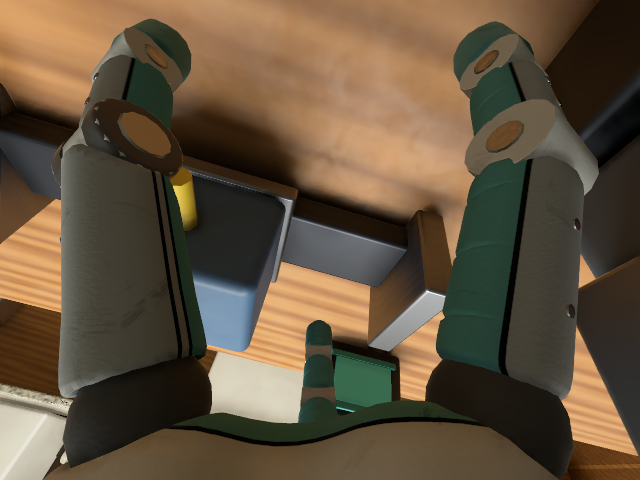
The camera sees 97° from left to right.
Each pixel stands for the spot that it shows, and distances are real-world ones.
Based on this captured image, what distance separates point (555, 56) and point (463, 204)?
104 millimetres

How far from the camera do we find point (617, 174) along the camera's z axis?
0.11 meters

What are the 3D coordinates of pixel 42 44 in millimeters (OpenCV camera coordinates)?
(-184, -129, 186)

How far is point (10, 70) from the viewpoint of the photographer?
7.99 inches

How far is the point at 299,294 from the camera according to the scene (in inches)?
14.62

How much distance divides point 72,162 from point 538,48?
0.20 meters

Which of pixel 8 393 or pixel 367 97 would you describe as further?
pixel 8 393

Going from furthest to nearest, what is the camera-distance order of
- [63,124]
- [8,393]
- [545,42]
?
[8,393] → [63,124] → [545,42]

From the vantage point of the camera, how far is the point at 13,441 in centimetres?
154.1

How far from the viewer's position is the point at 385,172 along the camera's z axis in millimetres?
216

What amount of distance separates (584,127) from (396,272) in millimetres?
153

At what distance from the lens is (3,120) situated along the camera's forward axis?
215mm

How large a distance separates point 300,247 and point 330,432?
0.22 meters

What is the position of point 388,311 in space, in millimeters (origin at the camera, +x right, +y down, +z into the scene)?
(58, 60, 236)

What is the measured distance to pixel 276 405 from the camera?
1.77 meters

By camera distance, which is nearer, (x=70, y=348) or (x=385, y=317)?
(x=70, y=348)

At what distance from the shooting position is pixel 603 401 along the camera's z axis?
47.1cm

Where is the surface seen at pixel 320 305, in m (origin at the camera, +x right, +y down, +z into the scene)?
(0.001, 0.090, 0.384)

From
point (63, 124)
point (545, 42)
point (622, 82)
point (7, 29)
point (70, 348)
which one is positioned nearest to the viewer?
point (70, 348)

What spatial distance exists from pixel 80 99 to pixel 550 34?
305 mm

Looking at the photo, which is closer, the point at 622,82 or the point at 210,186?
the point at 622,82

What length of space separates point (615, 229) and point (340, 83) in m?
0.15

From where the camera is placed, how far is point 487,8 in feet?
0.46
